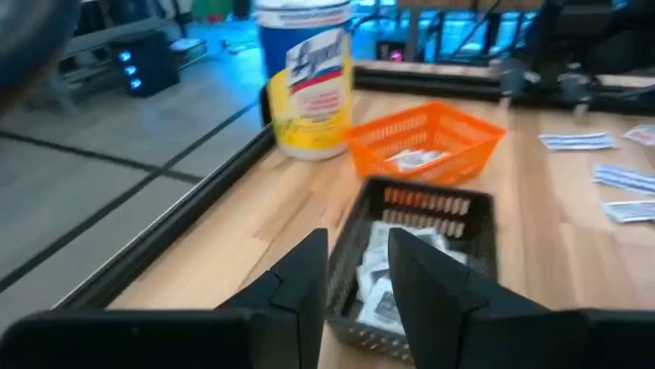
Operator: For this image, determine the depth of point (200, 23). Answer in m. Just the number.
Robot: 4.700
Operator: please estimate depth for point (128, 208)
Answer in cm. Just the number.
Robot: 177.8
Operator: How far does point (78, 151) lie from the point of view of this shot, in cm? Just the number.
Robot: 235.2
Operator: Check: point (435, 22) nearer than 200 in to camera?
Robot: Yes.
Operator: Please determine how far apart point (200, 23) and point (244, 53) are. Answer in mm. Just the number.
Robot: 1119
